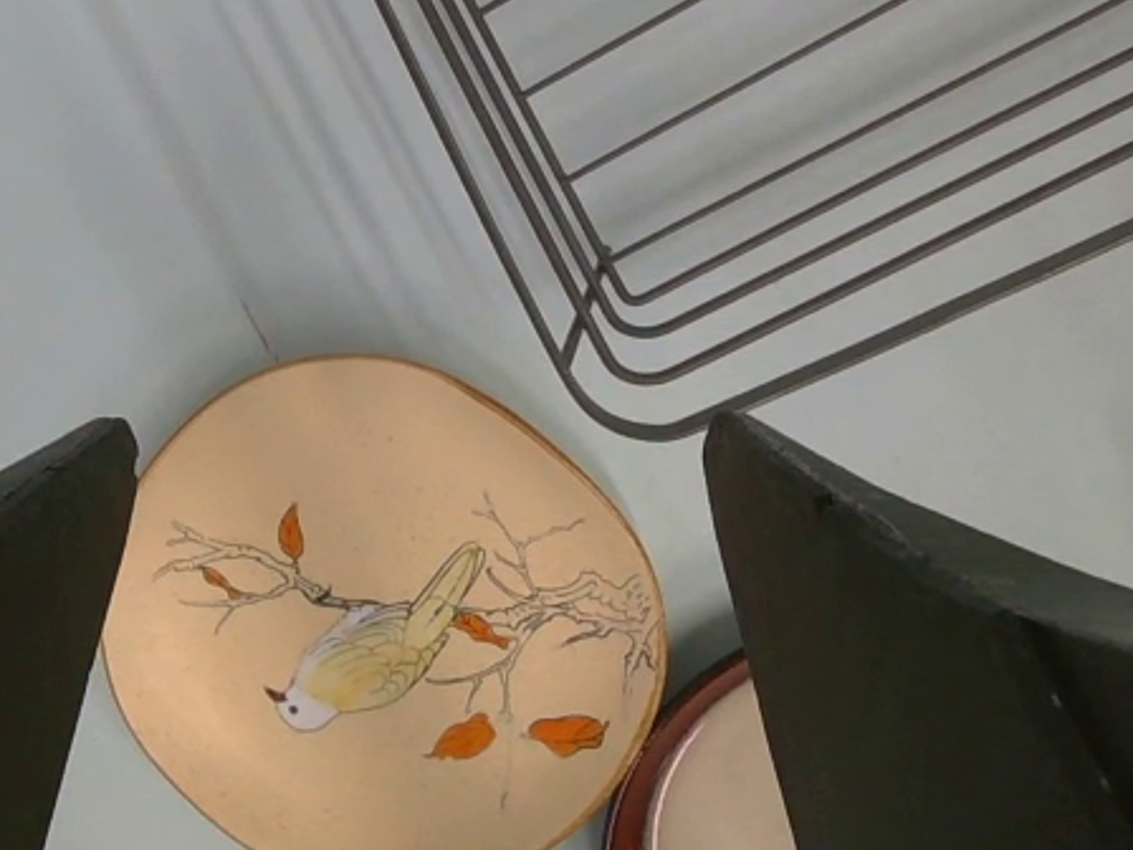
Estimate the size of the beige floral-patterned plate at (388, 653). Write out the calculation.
Actual size ≈ 20.2 cm
Opposite edges: (159, 454), (597, 805)
Size in the image = sqrt((597 - 159)^2 + (805 - 454)^2) = 561 px
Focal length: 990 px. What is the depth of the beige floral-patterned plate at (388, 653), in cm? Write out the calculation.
Depth = focal length * actual size / size in the image = 990 * 20.2 / 561 = 35.6 cm
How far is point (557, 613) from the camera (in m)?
0.36
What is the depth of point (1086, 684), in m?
0.06
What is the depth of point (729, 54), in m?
0.33
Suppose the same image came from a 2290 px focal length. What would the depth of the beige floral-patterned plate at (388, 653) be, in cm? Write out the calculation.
Depth = focal length * actual size / size in the image = 2290 * 20.2 / 561 = 82.5 cm
